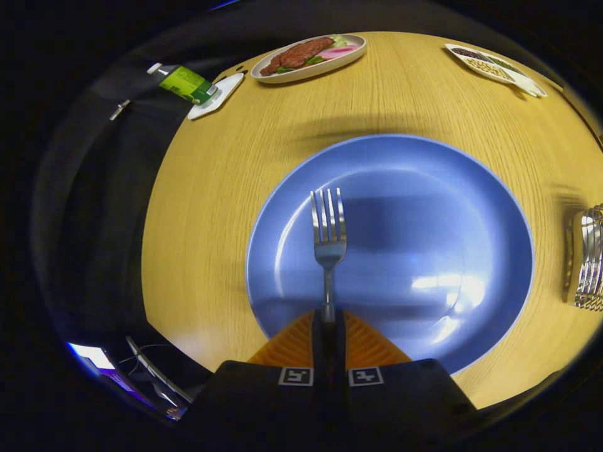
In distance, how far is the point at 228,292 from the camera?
0.675 feet

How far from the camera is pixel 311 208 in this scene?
0.537ft

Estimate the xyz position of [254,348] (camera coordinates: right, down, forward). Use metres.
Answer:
(-0.057, 0.148, 0.181)

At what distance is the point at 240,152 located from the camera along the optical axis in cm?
24.1

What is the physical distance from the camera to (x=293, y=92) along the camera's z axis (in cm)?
23.2

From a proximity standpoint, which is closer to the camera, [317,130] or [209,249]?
[317,130]

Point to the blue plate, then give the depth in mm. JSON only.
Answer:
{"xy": [427, 188], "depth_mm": 130}

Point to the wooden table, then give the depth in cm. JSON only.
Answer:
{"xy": [207, 188], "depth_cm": 25.7}

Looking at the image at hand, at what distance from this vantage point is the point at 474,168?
99mm

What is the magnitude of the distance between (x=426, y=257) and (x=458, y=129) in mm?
142

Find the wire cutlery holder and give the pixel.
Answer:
[602,254]

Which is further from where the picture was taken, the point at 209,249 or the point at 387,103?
the point at 209,249

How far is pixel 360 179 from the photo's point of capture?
0.505ft

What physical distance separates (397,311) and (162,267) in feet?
1.160

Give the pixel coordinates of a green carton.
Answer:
[189,85]

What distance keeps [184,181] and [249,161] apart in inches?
5.84

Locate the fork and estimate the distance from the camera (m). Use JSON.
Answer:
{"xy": [328, 236], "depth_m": 0.154}

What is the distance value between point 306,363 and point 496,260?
0.145 meters

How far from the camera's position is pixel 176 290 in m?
0.260

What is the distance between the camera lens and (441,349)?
9.8 cm

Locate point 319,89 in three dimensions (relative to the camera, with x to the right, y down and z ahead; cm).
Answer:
(1.4, -20.6, 21.3)

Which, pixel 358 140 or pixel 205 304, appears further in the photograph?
pixel 205 304
